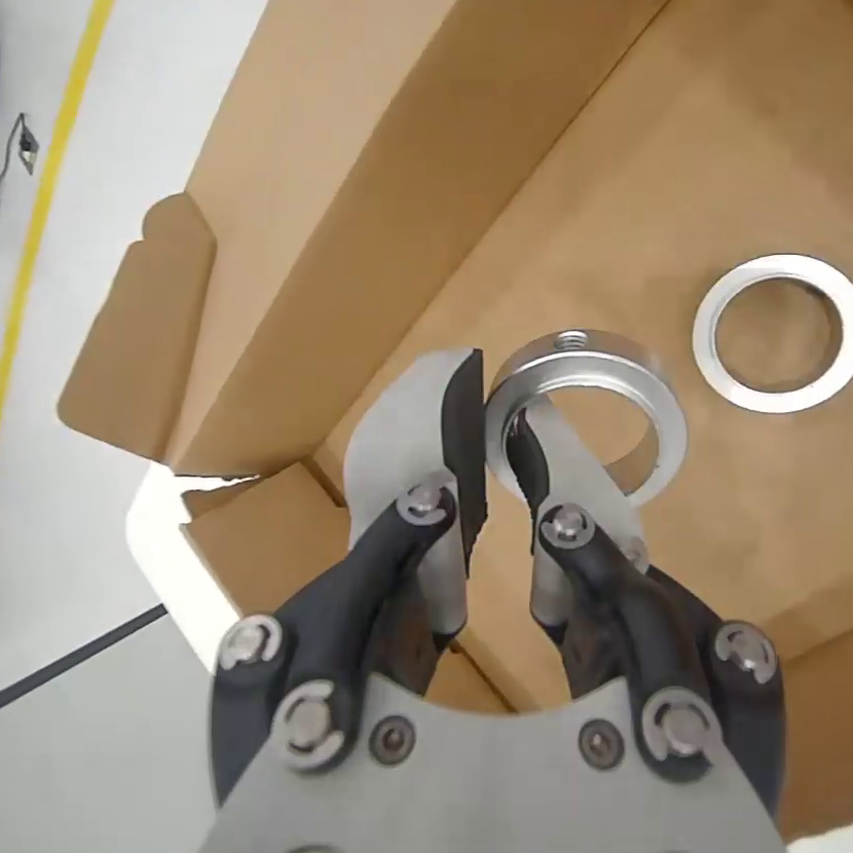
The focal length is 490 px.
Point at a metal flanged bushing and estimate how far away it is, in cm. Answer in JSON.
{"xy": [812, 272], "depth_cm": 14.3}
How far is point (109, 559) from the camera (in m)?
1.869
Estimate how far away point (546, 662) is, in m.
0.225
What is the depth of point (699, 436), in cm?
17.7
